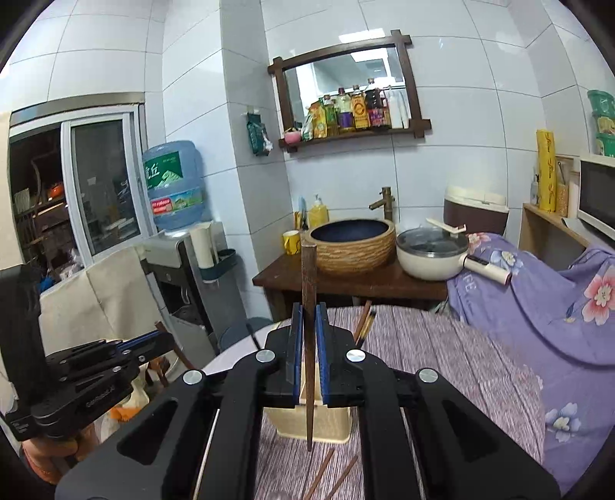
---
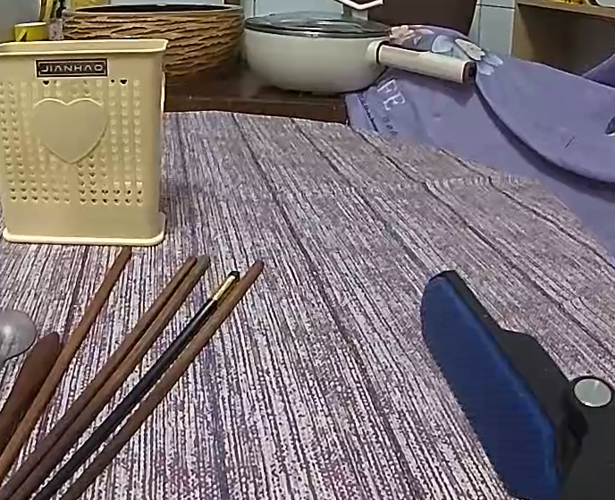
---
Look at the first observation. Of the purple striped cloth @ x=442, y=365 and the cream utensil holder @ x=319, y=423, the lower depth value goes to the cream utensil holder.
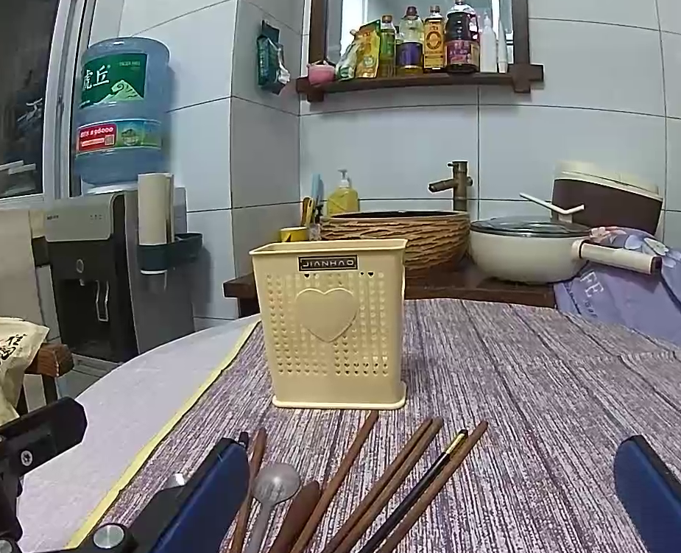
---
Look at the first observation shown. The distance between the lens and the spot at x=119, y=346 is 0.134m.
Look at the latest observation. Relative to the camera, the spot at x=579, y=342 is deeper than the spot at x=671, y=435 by 0.253m.
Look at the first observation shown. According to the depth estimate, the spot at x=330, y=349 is 0.082m from the camera.
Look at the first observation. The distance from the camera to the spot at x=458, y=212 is 0.780m.
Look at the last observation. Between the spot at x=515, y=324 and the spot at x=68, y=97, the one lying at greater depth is the spot at x=68, y=97.
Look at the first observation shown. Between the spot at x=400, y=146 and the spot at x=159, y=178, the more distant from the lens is the spot at x=400, y=146.
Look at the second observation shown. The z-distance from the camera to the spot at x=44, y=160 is 0.374m.
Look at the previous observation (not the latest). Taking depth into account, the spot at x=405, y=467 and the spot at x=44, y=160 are 0.323m apart.
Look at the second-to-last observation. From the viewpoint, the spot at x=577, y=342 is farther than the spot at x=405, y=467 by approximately 0.084m.
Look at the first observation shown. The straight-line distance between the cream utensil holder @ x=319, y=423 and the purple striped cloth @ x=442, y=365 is 0.305m.
